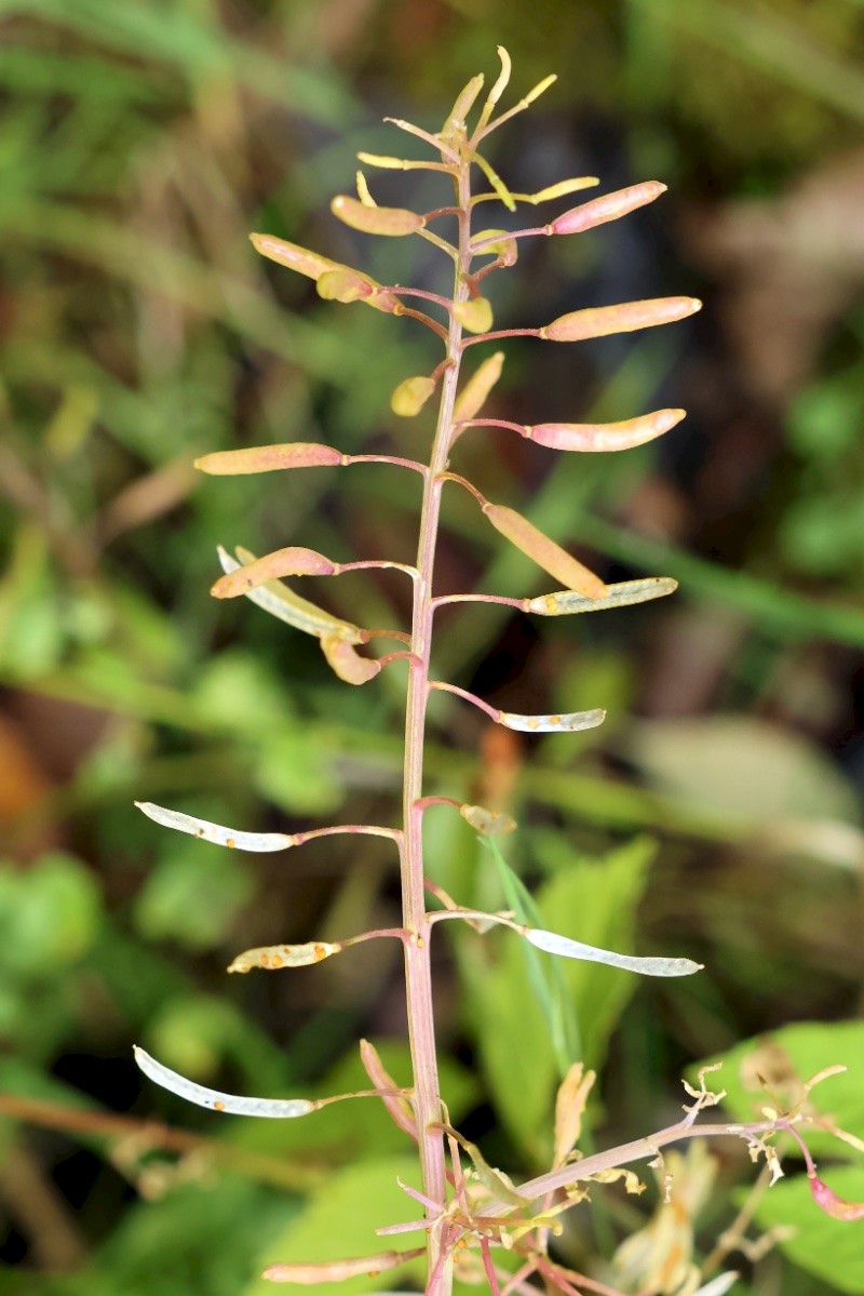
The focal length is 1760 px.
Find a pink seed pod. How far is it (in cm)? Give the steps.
Pixel: (619, 318)
Opposite edges: (539, 333), (701, 302)
Size in the image = √((701 − 539)² + (333 − 302)²) = 165 px
Real size ≈ 1.2 cm
Distance from the camera = focal length × real size / size in the image = 1760 × 1.2 / 165 = 12.8 cm
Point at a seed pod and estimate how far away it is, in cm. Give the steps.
Pixel: (605, 431)
Opposite edges: (528, 440), (684, 416)
Size in the image = √((684 − 528)² + (440 − 416)²) = 158 px
Real size ≈ 1.1 cm
Distance from the camera = focal length × real size / size in the image = 1760 × 1.1 / 158 = 12.3 cm
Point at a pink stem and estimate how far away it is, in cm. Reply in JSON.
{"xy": [388, 461], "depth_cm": 12.3}
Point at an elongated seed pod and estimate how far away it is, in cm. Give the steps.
Pixel: (218, 1096)
Opposite edges: (136, 1061), (307, 1114)
Size in the image = √((307 − 136)² + (1114 − 1061)²) = 179 px
Real size ≈ 1.3 cm
Distance from the camera = focal length × real size / size in the image = 1760 × 1.3 / 179 = 12.8 cm
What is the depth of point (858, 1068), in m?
0.161
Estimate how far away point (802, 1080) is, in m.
0.164
